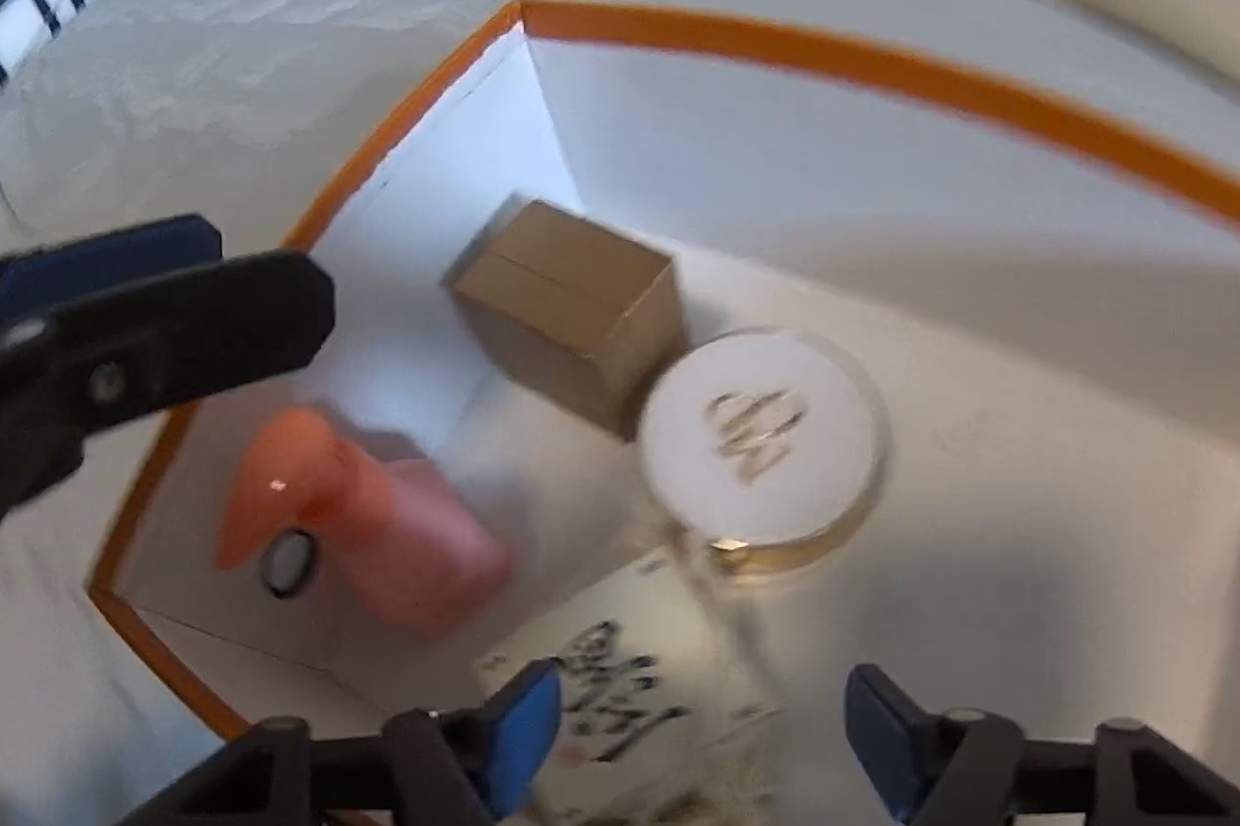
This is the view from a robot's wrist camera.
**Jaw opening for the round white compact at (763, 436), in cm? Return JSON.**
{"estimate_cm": 7.7}

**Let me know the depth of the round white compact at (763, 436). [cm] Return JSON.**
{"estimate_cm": 22.4}

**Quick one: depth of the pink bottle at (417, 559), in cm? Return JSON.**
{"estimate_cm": 20.3}

